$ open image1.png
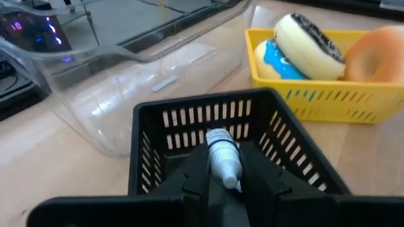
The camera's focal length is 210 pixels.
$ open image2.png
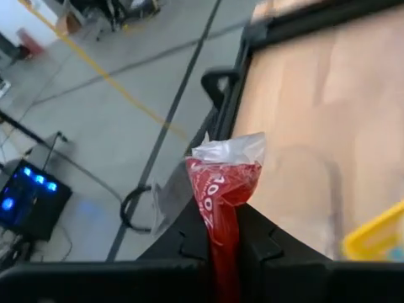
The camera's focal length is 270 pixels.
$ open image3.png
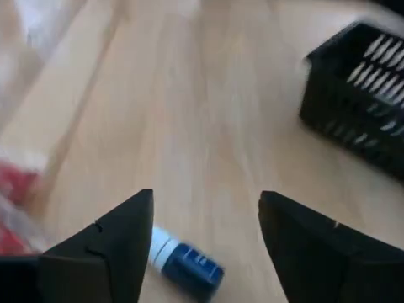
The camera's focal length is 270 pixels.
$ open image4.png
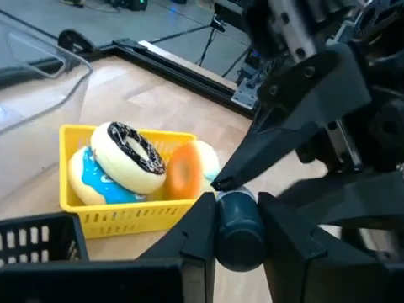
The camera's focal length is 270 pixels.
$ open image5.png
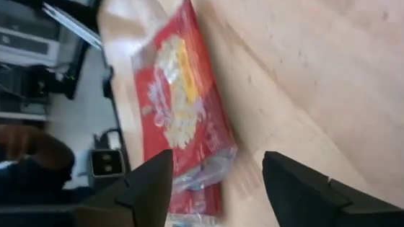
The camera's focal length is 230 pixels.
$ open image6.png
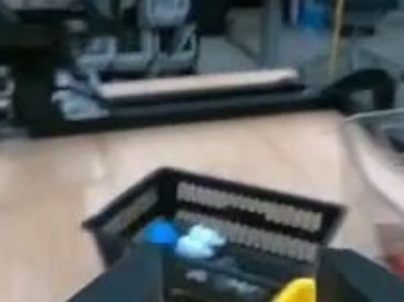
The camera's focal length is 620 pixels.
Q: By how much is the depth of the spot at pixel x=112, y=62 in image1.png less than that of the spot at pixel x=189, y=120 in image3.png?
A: 3.0 inches.
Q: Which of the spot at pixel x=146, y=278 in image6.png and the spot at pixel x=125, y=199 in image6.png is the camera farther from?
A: The spot at pixel x=125, y=199 in image6.png.
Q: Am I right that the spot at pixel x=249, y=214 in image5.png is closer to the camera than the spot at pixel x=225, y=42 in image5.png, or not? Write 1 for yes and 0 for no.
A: 1
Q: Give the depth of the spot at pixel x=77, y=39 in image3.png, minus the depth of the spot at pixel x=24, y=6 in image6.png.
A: -9.6 inches.
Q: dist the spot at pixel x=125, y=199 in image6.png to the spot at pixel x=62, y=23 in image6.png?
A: Approx. 6.9 inches.
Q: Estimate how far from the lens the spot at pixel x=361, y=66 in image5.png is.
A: Approx. 4.9 inches.
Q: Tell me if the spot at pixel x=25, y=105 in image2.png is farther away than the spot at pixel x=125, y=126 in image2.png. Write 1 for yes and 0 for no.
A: 1
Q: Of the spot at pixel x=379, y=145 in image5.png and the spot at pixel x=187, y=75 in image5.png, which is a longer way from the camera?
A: The spot at pixel x=187, y=75 in image5.png.
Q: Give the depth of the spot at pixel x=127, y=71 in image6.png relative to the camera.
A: Approx. 93.2 inches.
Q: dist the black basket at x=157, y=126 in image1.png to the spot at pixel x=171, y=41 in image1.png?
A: Approx. 9.0 inches.
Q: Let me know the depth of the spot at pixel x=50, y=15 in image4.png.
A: Approx. 114.3 inches.
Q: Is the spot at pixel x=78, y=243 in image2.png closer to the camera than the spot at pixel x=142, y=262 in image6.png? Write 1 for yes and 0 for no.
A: 0
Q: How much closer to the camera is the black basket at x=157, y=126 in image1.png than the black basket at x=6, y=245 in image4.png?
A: 1.1 inches.
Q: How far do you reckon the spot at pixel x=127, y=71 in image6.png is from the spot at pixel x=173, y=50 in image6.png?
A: Approx. 7.6 inches.
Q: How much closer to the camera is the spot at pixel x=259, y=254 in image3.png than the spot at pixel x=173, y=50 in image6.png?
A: 87.8 inches.
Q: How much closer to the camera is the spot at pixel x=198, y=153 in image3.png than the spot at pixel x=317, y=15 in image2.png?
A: 9.7 inches.
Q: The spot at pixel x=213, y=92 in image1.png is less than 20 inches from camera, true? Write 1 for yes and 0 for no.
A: 1
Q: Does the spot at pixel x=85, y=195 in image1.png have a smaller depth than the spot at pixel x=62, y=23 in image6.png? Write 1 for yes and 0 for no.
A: 1
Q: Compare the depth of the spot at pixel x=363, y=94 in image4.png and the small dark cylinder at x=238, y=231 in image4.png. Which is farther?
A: The spot at pixel x=363, y=94 in image4.png.
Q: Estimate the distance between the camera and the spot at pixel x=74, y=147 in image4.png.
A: Approx. 10.9 inches.
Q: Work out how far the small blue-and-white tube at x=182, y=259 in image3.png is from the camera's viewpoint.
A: Approx. 4.8 inches.
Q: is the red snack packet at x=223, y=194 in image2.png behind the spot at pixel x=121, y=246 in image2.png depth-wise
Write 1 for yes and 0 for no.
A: 0
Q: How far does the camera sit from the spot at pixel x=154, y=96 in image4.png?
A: Approx. 20.1 inches.
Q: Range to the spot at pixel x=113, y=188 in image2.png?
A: Approx. 75.0 inches.
